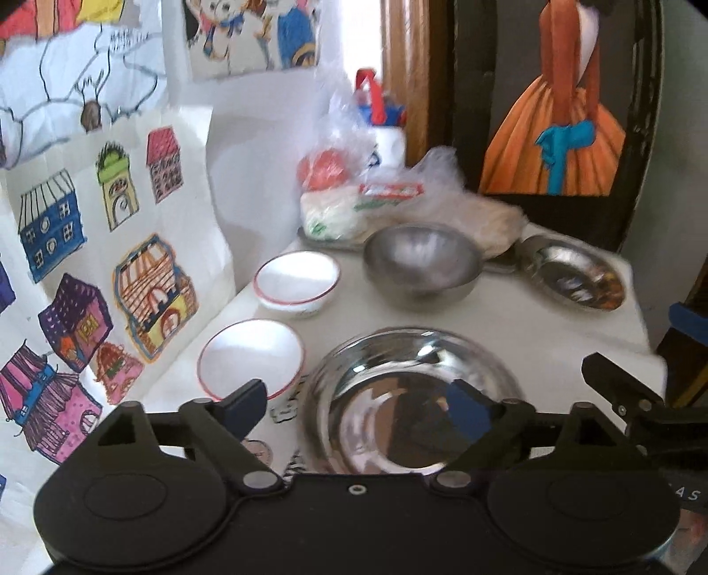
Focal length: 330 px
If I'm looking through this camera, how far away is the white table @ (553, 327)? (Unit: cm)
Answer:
31 centimetres
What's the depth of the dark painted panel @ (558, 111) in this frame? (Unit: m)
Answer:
0.65 metres
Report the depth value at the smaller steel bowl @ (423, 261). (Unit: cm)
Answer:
36 centimetres
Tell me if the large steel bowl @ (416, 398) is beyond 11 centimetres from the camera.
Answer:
Yes
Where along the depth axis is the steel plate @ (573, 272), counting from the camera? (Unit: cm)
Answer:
38 centimetres
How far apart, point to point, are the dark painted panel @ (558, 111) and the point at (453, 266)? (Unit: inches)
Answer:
28 inches
